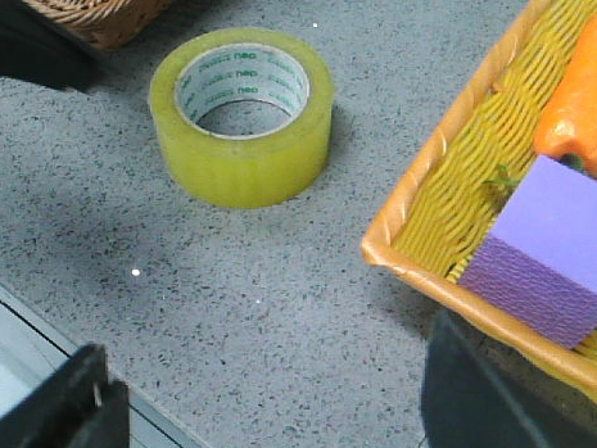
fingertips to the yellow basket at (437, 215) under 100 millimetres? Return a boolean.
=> false
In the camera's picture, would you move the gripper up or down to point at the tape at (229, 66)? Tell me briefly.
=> It's up.
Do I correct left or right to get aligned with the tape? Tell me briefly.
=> left
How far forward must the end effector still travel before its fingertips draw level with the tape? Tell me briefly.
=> 323 millimetres.
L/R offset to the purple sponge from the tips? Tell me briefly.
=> My estimate is 126 millimetres right.
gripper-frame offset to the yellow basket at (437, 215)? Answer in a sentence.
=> Move the gripper 87 millimetres right, 44 millimetres down and 206 millimetres forward.
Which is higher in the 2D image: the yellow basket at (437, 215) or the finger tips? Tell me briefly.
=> In the 2D image, the yellow basket at (437, 215) appears higher than the finger tips.
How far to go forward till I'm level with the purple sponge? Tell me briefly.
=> Still 154 millimetres.
